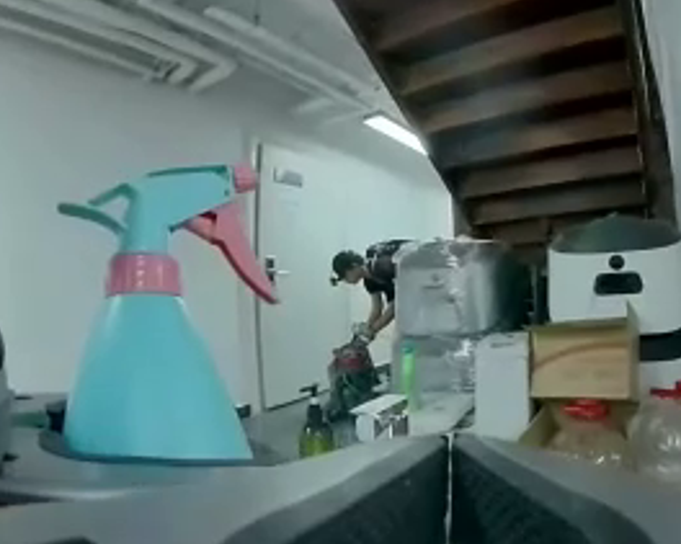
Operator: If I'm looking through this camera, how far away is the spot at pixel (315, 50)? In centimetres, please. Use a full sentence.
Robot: Looking through the camera, the spot at pixel (315, 50) is about 258 centimetres away.
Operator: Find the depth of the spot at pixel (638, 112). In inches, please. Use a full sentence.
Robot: In camera coordinates, the spot at pixel (638, 112) has a depth of 56 inches.
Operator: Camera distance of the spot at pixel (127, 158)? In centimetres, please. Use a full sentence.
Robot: The estimated depth of the spot at pixel (127, 158) from the camera is 234 centimetres.
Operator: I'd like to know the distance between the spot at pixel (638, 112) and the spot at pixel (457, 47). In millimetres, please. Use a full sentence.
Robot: Measured in 3D, the distance from the spot at pixel (638, 112) to the spot at pixel (457, 47) is 974 millimetres.
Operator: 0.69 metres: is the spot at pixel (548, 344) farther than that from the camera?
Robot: Yes.
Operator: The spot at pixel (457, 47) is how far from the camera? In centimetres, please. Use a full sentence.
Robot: The spot at pixel (457, 47) sits 171 centimetres from the camera.
